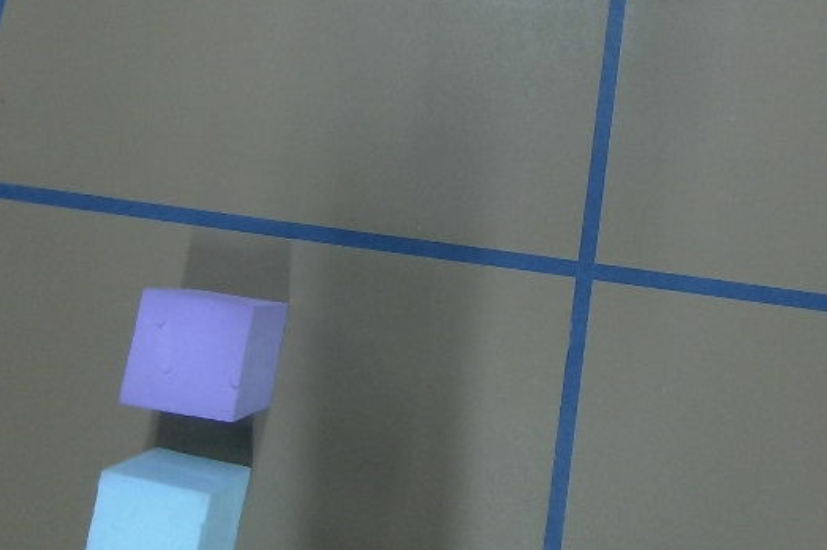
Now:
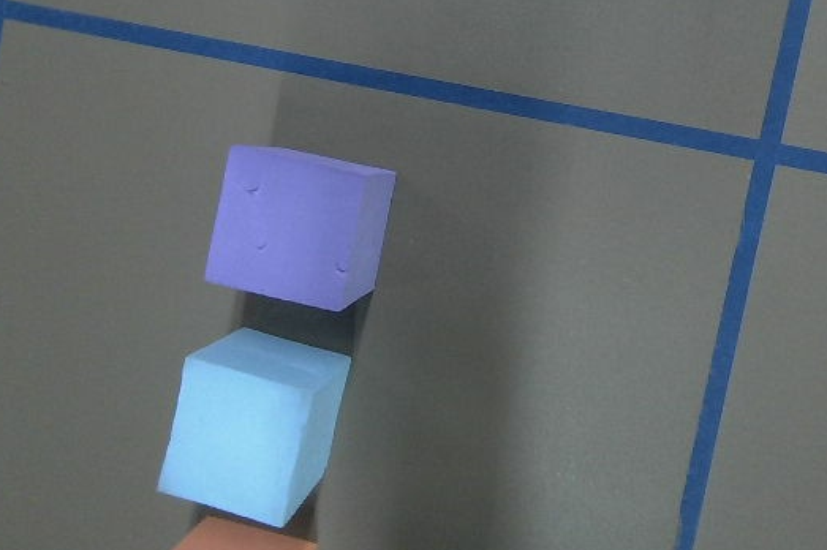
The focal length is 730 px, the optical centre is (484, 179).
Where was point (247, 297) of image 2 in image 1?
[160, 419]
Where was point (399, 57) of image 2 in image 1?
[289, 209]
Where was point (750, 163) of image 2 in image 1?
[572, 280]
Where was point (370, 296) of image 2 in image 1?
[267, 411]
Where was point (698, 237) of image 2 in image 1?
[536, 343]
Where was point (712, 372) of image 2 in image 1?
[555, 458]
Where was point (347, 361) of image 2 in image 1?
[247, 471]
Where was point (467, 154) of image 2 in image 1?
[346, 285]
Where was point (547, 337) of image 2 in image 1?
[418, 437]
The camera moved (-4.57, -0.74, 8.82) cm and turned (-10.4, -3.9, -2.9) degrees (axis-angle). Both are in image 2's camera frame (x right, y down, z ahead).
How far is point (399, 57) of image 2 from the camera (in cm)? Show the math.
Same point in image 1: (289, 209)
Lens distortion: small
With the camera's turn undone = (289, 209) rotated by (10.4, 3.9, 2.9) degrees = (342, 68)
Disparity in x = 342 − 399 = -57 px
Pixels from centre = 342 − 484 = -142 px
Depth = (focal length × move right − pixels from centre × move ahead) ÷ disparity = (730 × (-4.57) − (-142) × 8.82) ÷ (-57) = (-3336.1 − (-1252.44)) ÷ (-57) = -2083.66 ÷ (-57) = 36.6 cm
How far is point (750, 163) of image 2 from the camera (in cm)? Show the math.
Same point in image 1: (572, 280)
Lens distortion: small
With the camera's turn undone = (572, 280) rotated by (10.4, 3.9, 2.9) degrees = (620, 153)
Disparity in x = 620 − 750 = -130 px
Pixels from centre = 620 − 484 = 136 px
Depth = (focal length × move right − pixels from centre × move ahead) ÷ disparity = (730 × (-4.57) − 136 × 8.82) ÷ (-130) = (-3336.1 − 1199.52) ÷ (-130) = -4535.62 ÷ (-130) = 34.9 cm
